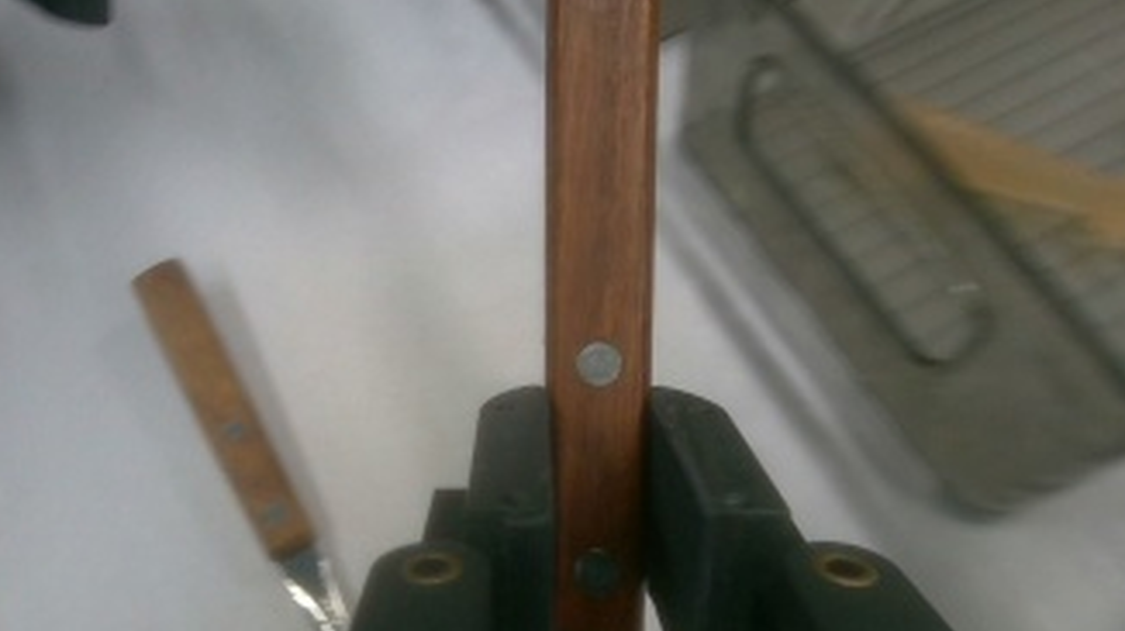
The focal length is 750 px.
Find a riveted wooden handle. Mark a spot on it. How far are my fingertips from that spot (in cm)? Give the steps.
Where the fingertips would meet: at (589, 441), depth: about 11.2 cm
Riveted wooden handle: at (602, 243), depth: about 8.5 cm
Ahead = object depth - fingertip depth = 8.5 - 11.2 = -2.7 cm
Right of the fingertips: about -0.1 cm
Down from the fingertips: about -2.4 cm
Straight-line distance = sqrt(ahead^2 + right^2 + down^2) = sqrt((-2.7)^2 + (-0.1)^2 + (-2.4)^2) = 3.6 cm
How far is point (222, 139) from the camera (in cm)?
26.3
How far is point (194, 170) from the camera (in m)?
0.259
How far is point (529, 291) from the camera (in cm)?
22.8
